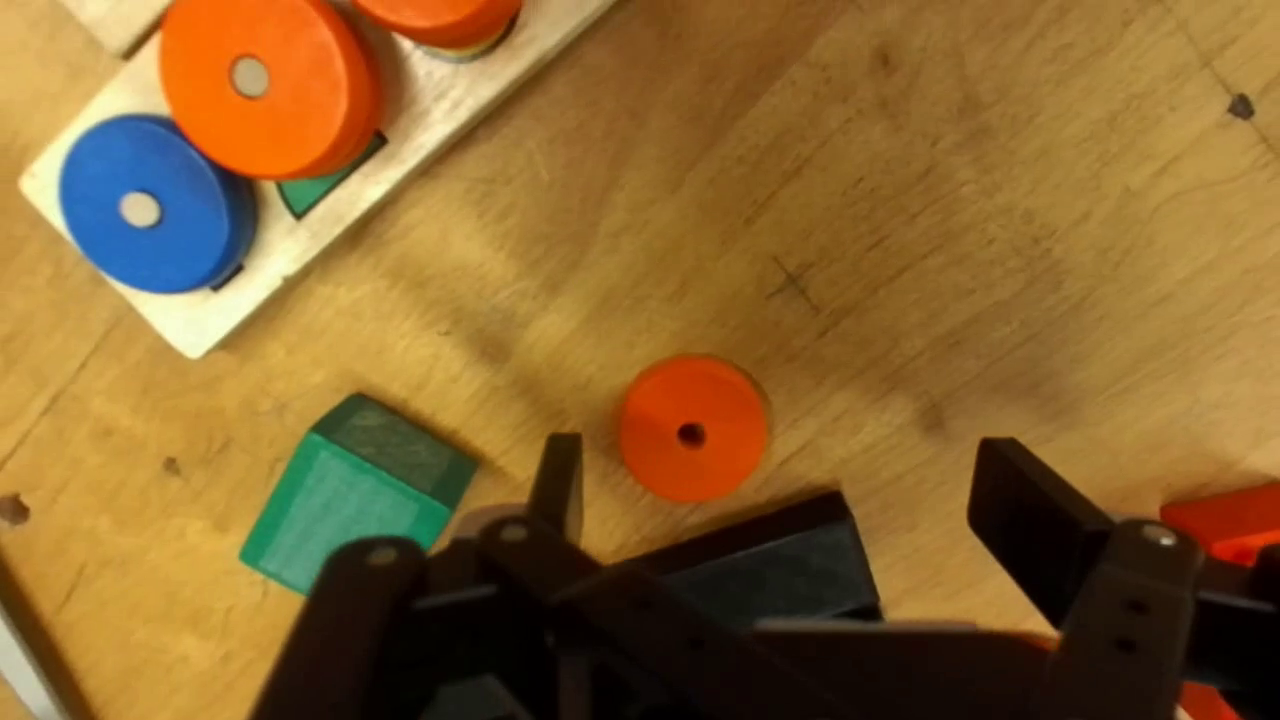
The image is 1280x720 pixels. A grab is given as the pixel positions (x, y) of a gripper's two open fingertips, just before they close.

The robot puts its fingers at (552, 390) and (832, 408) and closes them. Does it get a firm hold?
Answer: Yes

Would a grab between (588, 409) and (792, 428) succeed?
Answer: Yes

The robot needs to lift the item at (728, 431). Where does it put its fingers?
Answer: [[576, 428], [807, 410]]

